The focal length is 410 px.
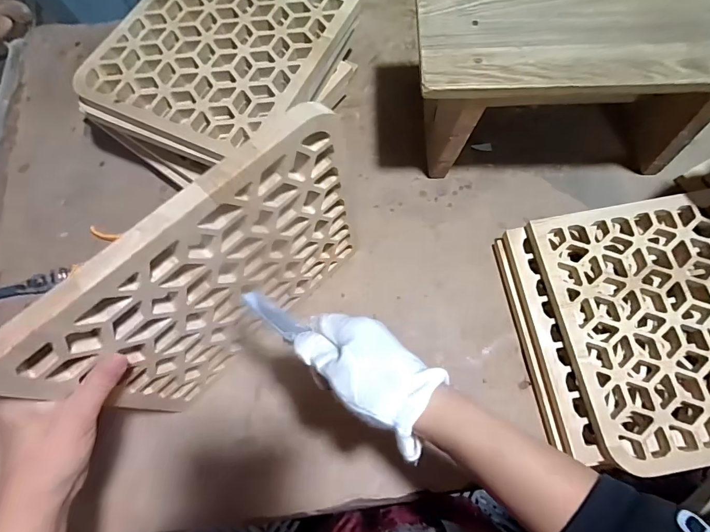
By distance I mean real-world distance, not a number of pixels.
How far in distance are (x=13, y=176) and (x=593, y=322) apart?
87.8 cm

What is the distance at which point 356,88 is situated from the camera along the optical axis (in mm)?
676

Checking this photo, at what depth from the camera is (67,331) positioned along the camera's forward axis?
27.8cm

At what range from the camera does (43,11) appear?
204.2cm

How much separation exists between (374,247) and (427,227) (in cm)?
8.3

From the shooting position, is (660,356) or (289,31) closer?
(660,356)

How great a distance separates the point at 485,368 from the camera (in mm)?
522

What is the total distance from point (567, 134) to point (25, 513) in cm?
74.7

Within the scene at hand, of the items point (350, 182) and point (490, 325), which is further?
point (350, 182)

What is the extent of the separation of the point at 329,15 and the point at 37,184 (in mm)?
508

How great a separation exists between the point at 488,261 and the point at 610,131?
303mm

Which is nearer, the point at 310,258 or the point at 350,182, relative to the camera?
the point at 310,258

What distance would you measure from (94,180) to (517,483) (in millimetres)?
707

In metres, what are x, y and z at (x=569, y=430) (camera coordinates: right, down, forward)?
(0.247, 0.188, 0.464)

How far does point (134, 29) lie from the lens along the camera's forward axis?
58.7 centimetres

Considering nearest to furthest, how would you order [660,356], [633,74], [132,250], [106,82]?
[132,250], [633,74], [660,356], [106,82]

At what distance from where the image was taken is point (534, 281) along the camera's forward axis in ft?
1.70

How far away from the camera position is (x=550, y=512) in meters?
0.24

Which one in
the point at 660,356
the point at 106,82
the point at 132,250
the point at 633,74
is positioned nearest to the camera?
the point at 132,250

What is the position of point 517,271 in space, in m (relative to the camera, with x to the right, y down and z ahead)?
(0.214, 0.007, 0.528)

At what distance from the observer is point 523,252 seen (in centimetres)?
53.0

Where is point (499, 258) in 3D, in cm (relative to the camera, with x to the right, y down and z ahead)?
(20.3, -1.1, 56.1)

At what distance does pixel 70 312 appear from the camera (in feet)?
0.89
